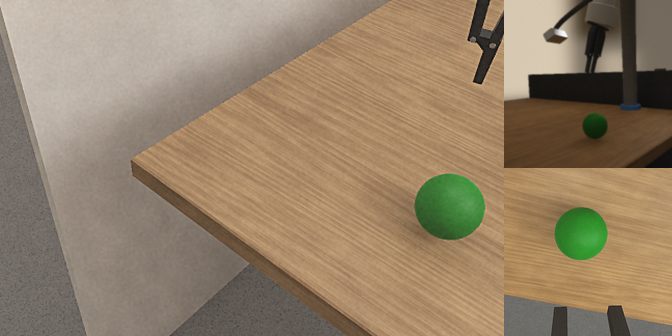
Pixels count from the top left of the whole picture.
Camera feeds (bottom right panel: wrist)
Of the ball at 581,233 and point 594,334, the shallower in depth is the ball at 581,233.
Of point 536,280 and point 571,237, the shallower in depth is point 571,237.
Of point 540,261 and point 650,181, the shallower in depth is point 650,181.
Of point 647,284 and point 591,314, the shallower in depth is point 647,284.
